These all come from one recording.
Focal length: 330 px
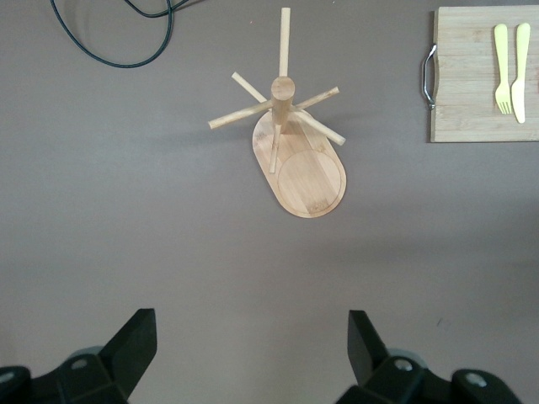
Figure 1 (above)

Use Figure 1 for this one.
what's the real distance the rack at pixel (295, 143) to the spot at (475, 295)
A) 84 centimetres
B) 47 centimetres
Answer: B
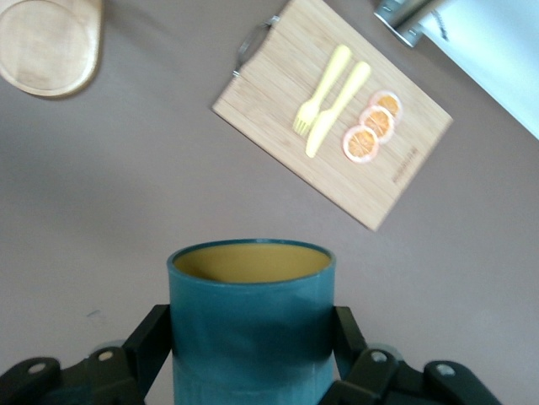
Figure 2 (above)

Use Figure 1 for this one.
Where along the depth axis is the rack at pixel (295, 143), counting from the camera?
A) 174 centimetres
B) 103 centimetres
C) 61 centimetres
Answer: C
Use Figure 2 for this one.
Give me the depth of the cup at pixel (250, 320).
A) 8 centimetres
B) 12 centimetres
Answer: B
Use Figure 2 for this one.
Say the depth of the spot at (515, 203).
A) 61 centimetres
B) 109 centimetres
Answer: A
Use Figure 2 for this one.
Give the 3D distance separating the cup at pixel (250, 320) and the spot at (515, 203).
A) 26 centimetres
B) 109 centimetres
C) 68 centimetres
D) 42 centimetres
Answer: C
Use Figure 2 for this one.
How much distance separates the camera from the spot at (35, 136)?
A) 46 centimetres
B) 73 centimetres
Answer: A
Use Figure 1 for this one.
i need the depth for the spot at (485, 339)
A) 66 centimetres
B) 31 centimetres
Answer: A
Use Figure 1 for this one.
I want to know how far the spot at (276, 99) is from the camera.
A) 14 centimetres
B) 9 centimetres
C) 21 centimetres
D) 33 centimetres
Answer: D
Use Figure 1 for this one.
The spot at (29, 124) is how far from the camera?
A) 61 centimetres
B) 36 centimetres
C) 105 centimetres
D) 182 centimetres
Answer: A
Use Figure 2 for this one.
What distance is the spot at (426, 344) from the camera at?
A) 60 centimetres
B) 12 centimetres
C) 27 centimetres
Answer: A
